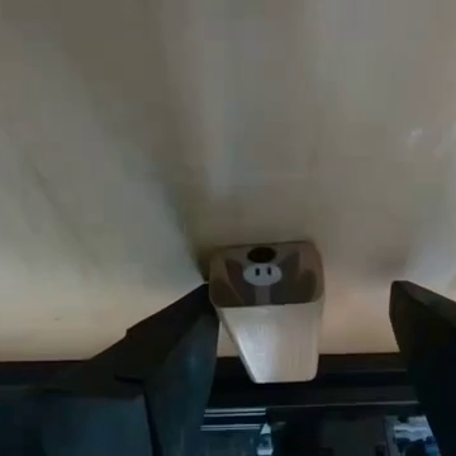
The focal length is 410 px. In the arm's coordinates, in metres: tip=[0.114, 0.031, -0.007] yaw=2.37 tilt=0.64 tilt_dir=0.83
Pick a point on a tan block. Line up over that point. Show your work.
Tan block: pixel (267, 310)
Going straight down, the gripper lands at: (306, 299)
Gap right in the image ~ -0.010 m
Gap up in the image ~ 0.014 m, after correcting for the viewing angle (in raw pixels, the point is below the landing spot)
Image right, in the arm's axes = (cos(yaw), sin(yaw)) = (cos(2.37), sin(2.37)) = (-0.717, 0.697)
Image up, in the arm's axes = (-sin(yaw), cos(yaw)) = (-0.697, -0.717)
Move = gap right * image right + gap up * image up = -0.010 * (-0.717, 0.697) + 0.014 * (-0.697, -0.717) = (-0.003, -0.017) m
Target = tip + move = (0.114, 0.031) + (-0.003, -0.017) = (0.111, 0.014) m
Length of the move = sqrt((-0.003)**2 + (-0.017)**2) = 0.017 m
Lined up already (within 0.02 m)? 0.017 < 0.02, so yes
